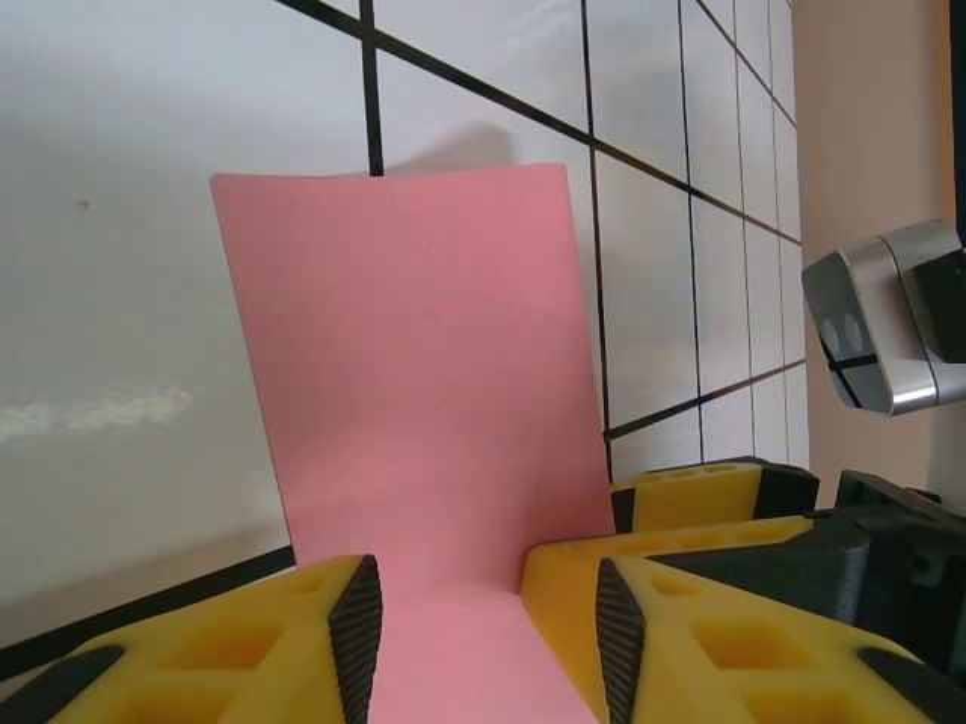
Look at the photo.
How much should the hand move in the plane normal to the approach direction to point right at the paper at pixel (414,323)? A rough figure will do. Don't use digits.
Two centimetres to the left, then two centimetres up.

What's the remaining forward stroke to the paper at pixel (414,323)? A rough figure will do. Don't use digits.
Five centimetres.

